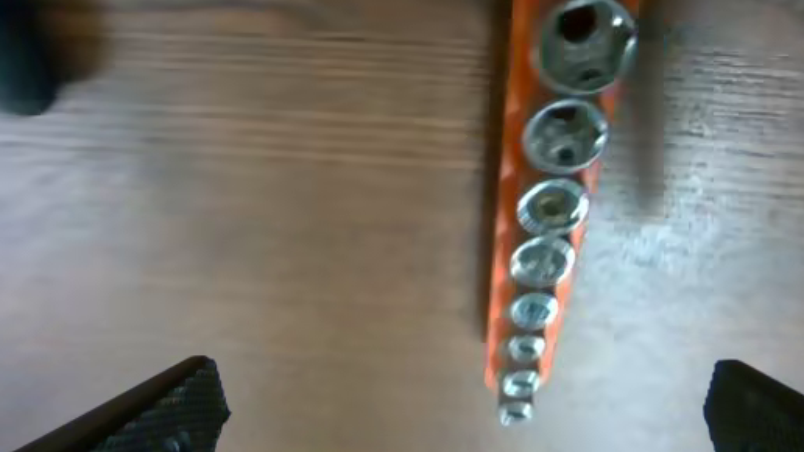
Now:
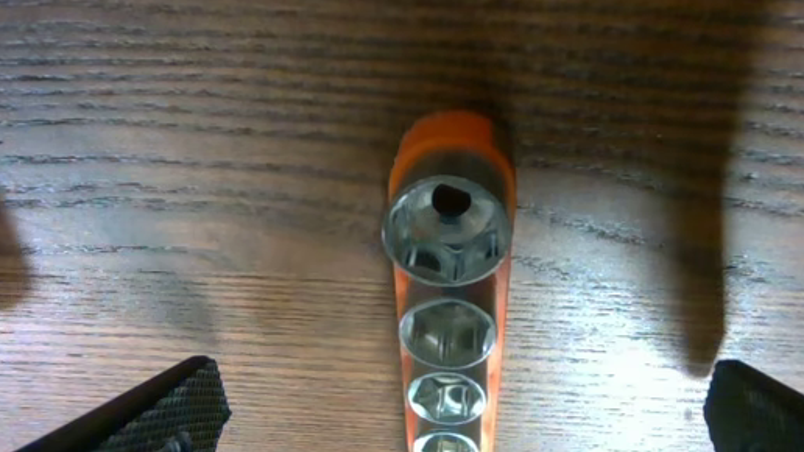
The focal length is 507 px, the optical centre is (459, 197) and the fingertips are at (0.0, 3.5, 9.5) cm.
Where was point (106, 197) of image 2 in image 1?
out of view
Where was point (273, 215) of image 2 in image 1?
out of view
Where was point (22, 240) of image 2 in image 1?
out of view
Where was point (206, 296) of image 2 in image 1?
[293, 65]
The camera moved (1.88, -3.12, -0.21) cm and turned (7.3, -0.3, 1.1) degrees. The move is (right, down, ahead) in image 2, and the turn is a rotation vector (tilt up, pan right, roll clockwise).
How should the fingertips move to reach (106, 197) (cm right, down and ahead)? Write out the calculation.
Match in image 1: out of view, so can't triangulate
Depth by eye ≈ 8.8 cm
Right of the camera = (x - centre x) * depth / focal length = (106 - 459) * 8.8 / 507 = -6.1 cm
Down from the camera = (y - centre y) * depth / focal length = (197 - 197) * 8.8 / 507 = 0.0 cm
Offset = (right, down, depth) - fingertips = (-6.1, 0.0, 8.8) - (0.0, 3.5, 9.5) = (-6.1, -3.5, -0.7) cm
Between the fingers? no
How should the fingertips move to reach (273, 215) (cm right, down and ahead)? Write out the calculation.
Match in image 1: out of view, so can't triangulate
Depth by eye ≈ 8.8 cm
Right of the camera = (x - centre x) * depth / focal length = (273 - 459) * 8.8 / 507 = -3.2 cm
Down from the camera = (y - centre y) * depth / focal length = (215 - 197) * 8.8 / 507 = 0.3 cm
Offset = (right, down, depth) - fingertips = (-3.2, 0.3, 8.8) - (0.0, 3.5, 9.5) = (-3.2, -3.2, -0.7) cm
Between the fingers? no
